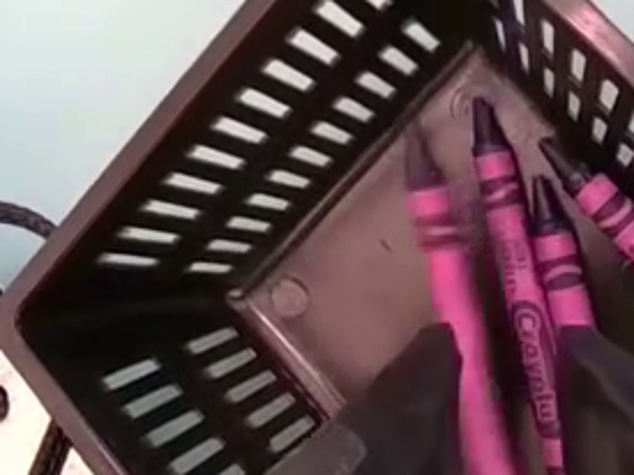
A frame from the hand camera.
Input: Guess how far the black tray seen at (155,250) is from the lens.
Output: 14.0 cm
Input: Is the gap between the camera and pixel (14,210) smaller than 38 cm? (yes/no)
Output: yes
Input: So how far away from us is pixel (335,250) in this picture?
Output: 15.9 cm
